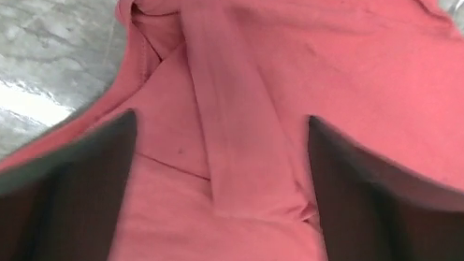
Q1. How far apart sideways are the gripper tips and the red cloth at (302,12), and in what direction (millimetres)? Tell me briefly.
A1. 60 mm right, approximately.

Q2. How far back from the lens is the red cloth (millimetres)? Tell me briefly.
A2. That's 304 mm.

